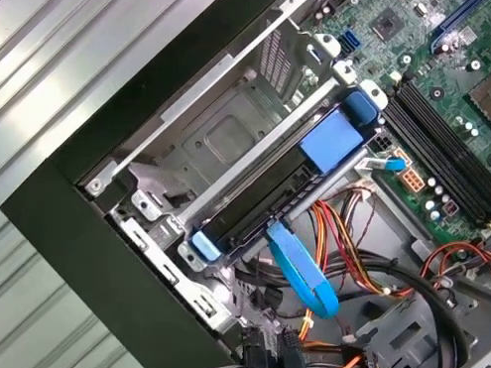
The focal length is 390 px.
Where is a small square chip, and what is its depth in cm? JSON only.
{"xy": [388, 24], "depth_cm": 33.2}
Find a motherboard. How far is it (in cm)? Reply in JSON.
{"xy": [449, 29], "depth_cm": 33.2}
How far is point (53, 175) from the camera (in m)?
0.187
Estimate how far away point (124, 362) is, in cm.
37.2
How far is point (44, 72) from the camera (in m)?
0.361
